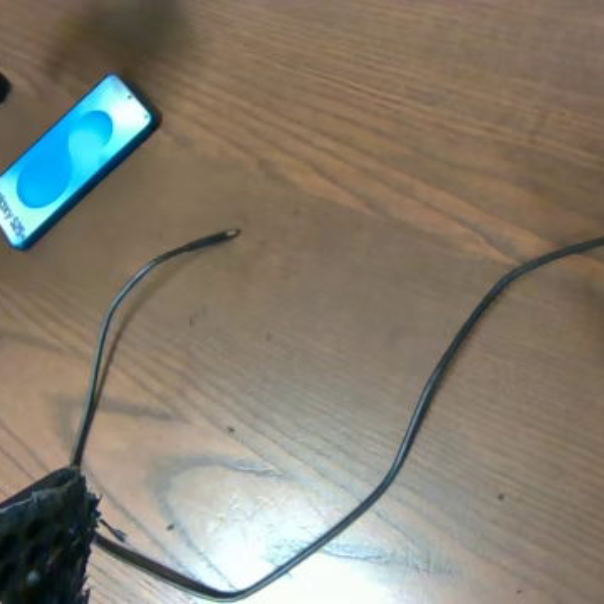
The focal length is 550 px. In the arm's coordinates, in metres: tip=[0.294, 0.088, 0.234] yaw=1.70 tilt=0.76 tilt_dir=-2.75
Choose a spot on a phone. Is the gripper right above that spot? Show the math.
Phone: pixel (109, 123)
Where the gripper would land: (443, 478)
Offset right in the image ≈ -0.253 m
Offset up in the image ≈ 0.271 m
Image right, in the arm's axes = (cos(yaw), sin(yaw)) = (cos(1.70), sin(1.70)) = (-0.129, 0.992)
Image up, in the arm's axes = (-sin(yaw), cos(yaw)) = (-0.992, -0.129)
Move = offset right * image right + offset up * image up = -0.253 * (-0.129, 0.992) + 0.271 * (-0.992, -0.129) = (-0.236, -0.286) m
Goal = tip + move = (0.294, 0.088) + (-0.236, -0.286) = (0.058, -0.198) m
Distance to move = sqrt((-0.236)^2 + (-0.286)^2) = 0.371 m
Lined up (within 0.02 m)? 0.371 >= 0.02, so no
